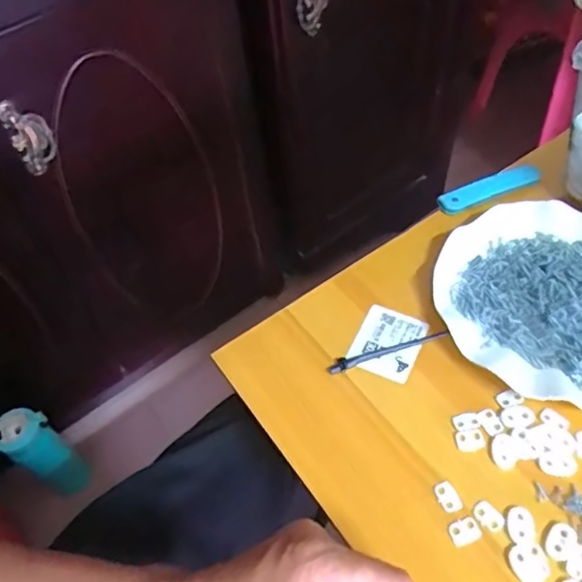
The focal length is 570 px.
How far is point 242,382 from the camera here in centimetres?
43.3

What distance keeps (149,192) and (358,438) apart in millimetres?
501

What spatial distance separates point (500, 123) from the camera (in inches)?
56.57

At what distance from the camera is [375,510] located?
375 millimetres

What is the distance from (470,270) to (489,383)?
0.315 ft

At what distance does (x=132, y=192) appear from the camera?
75.3 centimetres

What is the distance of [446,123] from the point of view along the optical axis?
99.0cm

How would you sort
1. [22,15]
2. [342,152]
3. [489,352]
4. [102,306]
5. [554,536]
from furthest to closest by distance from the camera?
[342,152], [102,306], [22,15], [489,352], [554,536]

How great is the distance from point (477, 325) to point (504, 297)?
3.9 centimetres

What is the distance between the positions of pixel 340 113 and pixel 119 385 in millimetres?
590

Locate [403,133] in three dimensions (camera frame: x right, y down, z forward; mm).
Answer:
(188, -263, 944)

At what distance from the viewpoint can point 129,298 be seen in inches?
33.38

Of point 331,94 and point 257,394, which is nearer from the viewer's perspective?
point 257,394

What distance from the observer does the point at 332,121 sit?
2.943 feet

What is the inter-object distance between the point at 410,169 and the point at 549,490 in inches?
28.42

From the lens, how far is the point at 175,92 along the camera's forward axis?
2.407 ft

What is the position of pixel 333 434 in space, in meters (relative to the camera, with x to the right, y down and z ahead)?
(0.030, 0.102, 0.404)

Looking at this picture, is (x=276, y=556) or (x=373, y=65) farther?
(x=373, y=65)

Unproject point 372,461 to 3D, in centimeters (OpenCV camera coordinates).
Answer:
(5.6, 11.8, 39.2)

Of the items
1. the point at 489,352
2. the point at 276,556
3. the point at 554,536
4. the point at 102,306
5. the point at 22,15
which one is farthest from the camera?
the point at 102,306

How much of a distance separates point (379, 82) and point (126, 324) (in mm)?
535

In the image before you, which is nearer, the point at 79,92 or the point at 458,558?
the point at 458,558

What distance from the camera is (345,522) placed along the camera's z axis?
1.225 feet
